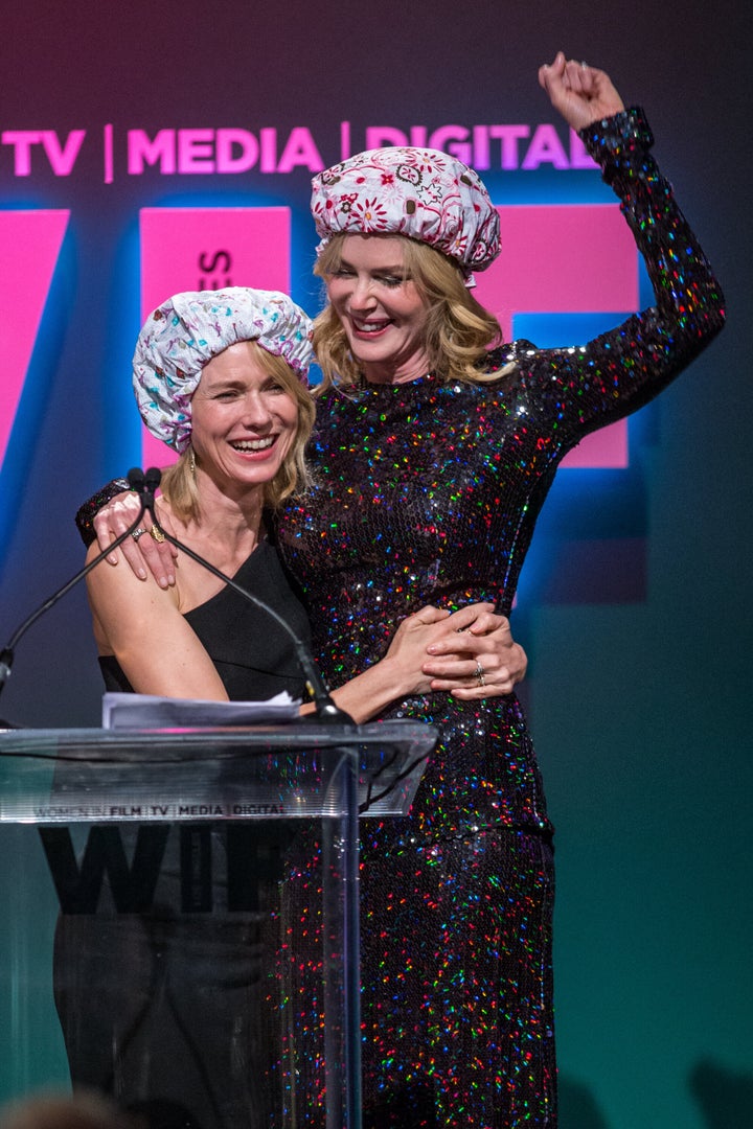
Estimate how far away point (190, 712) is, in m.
8.14
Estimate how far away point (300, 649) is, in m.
8.22
